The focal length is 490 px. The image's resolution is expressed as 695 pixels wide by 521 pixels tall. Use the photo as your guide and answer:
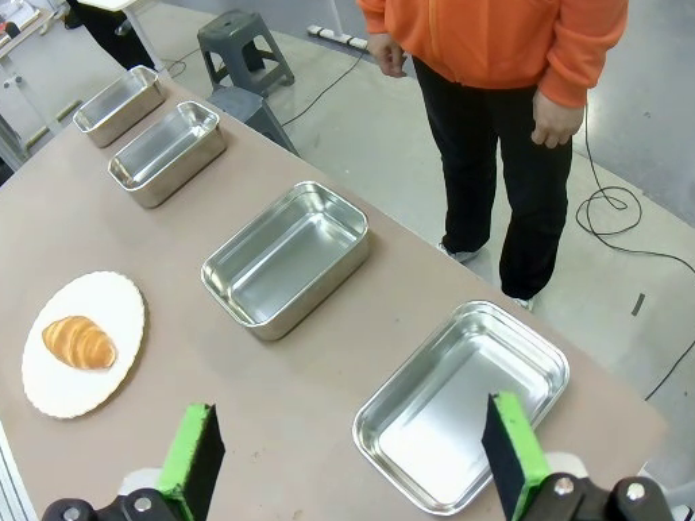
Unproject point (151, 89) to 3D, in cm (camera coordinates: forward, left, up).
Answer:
(84.8, 37.4, 33.3)

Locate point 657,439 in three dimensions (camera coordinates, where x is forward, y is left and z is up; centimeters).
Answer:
(38.3, -30.4, -17.0)

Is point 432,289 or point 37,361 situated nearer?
point 432,289

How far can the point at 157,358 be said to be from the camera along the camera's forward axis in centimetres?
56.2

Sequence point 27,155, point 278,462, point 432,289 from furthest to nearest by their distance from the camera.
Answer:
point 27,155
point 432,289
point 278,462

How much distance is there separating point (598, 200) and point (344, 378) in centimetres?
141.0

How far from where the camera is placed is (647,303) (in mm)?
1304

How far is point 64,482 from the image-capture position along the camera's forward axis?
48.7cm

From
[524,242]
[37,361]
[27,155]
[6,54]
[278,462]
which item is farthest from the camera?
[27,155]

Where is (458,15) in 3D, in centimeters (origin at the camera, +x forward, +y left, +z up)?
(63.9, -16.4, 35.8)

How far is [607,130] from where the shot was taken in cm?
171.0

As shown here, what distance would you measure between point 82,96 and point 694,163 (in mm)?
3493

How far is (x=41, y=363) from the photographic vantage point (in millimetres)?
584

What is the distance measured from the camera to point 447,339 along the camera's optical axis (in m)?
0.46

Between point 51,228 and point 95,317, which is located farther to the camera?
point 51,228

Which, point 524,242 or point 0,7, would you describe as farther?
point 0,7

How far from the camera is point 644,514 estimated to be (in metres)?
0.08

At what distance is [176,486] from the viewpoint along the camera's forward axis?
95mm

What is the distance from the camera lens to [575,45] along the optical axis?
596mm

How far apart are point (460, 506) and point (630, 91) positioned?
2073mm

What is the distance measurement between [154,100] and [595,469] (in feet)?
3.05

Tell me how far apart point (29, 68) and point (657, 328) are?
421.5cm

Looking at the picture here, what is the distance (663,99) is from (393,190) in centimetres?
129.6
